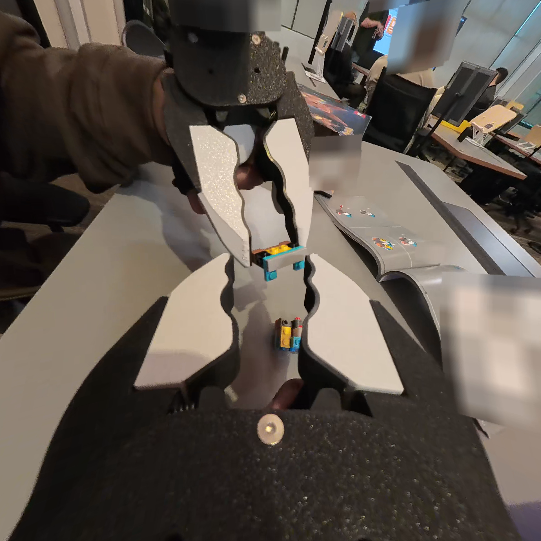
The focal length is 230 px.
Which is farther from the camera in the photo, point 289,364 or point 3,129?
point 3,129

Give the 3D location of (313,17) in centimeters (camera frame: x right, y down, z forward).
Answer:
(85.2, -504.6, 452.9)

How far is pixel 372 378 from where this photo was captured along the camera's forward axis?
0.07m

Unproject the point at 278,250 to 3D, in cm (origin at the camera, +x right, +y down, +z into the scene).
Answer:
(0.5, -1.3, 15.3)

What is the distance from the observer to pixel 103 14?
7.972 feet

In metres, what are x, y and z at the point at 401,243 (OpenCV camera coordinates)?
(0.186, -0.039, 0.323)

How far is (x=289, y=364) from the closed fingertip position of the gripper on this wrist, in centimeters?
10.0

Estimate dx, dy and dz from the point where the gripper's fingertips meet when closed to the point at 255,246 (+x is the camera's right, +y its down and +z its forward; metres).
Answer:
(-0.017, -0.020, 0.124)

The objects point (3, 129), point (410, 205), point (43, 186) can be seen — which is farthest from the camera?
point (410, 205)

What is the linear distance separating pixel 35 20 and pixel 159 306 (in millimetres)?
709

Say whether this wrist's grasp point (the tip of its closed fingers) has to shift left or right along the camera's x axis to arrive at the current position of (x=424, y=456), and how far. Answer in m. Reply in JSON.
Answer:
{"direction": "right", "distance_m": 0.034}

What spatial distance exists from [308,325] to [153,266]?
18.3cm

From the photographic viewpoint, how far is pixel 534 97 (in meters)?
4.94

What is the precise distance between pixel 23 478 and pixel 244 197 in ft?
1.02

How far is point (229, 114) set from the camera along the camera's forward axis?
0.15 metres

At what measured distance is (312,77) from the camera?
1.77 metres

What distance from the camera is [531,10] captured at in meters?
4.37

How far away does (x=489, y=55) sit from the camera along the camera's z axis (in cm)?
488.9

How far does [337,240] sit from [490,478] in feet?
0.96

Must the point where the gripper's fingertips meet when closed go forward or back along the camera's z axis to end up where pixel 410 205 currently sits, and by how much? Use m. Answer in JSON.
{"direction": "forward", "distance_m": 0.330}

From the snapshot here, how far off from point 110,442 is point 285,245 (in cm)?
12.7

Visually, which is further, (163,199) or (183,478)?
(163,199)

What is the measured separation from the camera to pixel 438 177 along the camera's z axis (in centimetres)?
66.1

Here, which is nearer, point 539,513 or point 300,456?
point 300,456

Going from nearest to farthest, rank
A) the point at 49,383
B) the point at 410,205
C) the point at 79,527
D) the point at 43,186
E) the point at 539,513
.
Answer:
the point at 79,527 → the point at 49,383 → the point at 539,513 → the point at 43,186 → the point at 410,205

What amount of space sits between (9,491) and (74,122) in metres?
0.27

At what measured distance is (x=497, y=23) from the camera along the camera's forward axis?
4538mm
